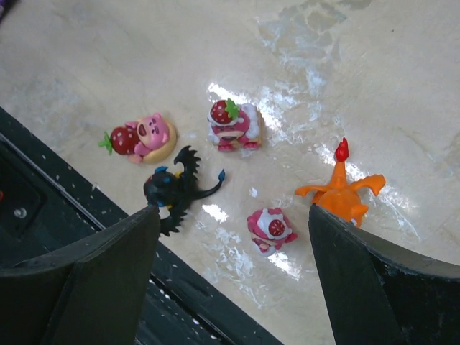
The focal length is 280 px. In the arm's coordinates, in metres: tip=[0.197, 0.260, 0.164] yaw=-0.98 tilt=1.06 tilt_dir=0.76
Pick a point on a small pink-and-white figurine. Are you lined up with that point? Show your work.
Small pink-and-white figurine: pixel (269, 226)
Spot straight below the gripper: (266, 214)
Offset right in the picture ≈ 0.003 m
Offset up in the picture ≈ -0.009 m
Picture right, in the arm's axes = (cos(yaw), sin(yaw)) = (cos(-0.98), sin(-0.98)) = (0.557, -0.830)
Picture up, in the arm's axes = (-sin(yaw), cos(yaw)) = (0.830, 0.557)
Move = offset right × picture right + offset up × picture up = 0.003 × (0.557, -0.830) + (-0.009) × (0.830, 0.557) = (-0.006, -0.008) m
Target = tip + move = (0.197, 0.260) + (-0.006, -0.008) = (0.191, 0.252) m
Distance to move = √((-0.006)² + (-0.008)²) = 0.010 m
Lined up (within 0.02 m)? 0.010 < 0.02, so yes
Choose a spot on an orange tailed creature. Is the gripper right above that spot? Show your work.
Orange tailed creature: pixel (338, 197)
Spot straight below the gripper: (266, 214)
Offset right in the picture ≈ 0.057 m
Offset up in the picture ≈ 0.013 m
Picture right, in the arm's axes = (cos(yaw), sin(yaw)) = (cos(-0.98), sin(-0.98)) = (0.557, -0.830)
Picture up, in the arm's axes = (-sin(yaw), cos(yaw)) = (0.830, 0.557)
Move = offset right × picture right + offset up × picture up = 0.057 × (0.557, -0.830) + 0.013 × (0.830, 0.557) = (0.043, -0.040) m
Target = tip + move = (0.197, 0.260) + (0.043, -0.040) = (0.240, 0.220) m
Distance to move = √(0.043² + (-0.040)²) = 0.059 m
Lined up (within 0.02 m)? 0.059 ≥ 0.02, so no
